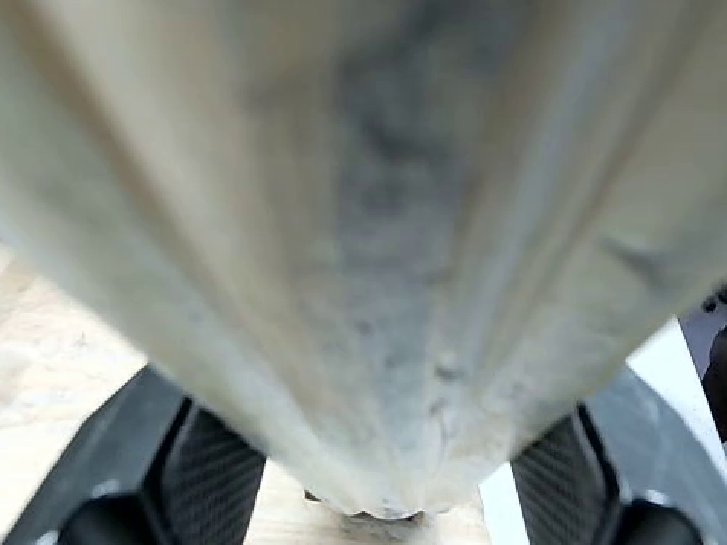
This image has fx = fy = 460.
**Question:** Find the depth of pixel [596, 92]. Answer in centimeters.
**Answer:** Approximately 3.6 cm.

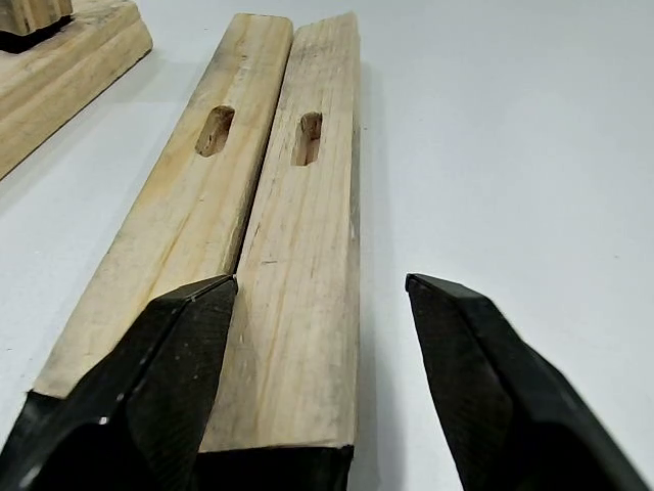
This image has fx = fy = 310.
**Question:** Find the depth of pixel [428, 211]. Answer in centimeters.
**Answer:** Approximately 14.3 cm.

